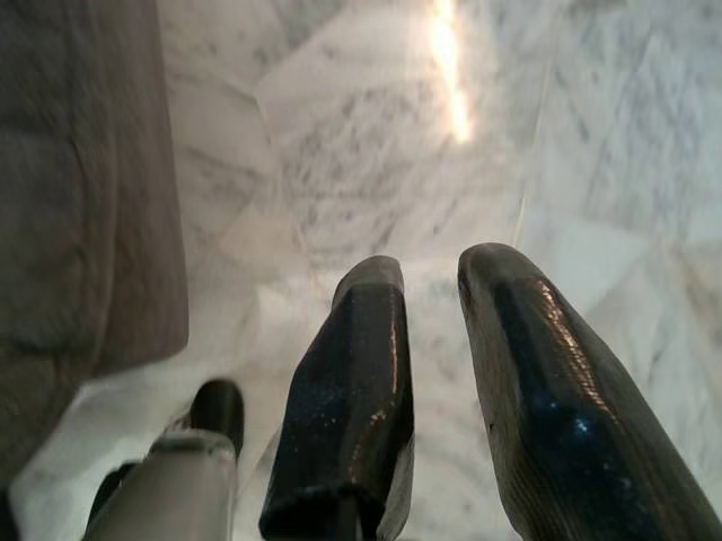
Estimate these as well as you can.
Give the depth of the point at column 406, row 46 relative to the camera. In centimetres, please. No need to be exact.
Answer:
Somewhere near 75 cm.
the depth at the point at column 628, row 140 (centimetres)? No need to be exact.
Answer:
I'd say 85 cm.
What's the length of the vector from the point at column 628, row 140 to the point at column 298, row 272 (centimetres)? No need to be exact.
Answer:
Best guess: 68 cm.
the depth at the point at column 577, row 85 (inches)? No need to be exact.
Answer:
It's 33 in away.
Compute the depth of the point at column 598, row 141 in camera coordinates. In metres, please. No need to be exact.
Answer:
I'd say 0.83 m.
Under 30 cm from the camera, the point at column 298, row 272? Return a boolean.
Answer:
false
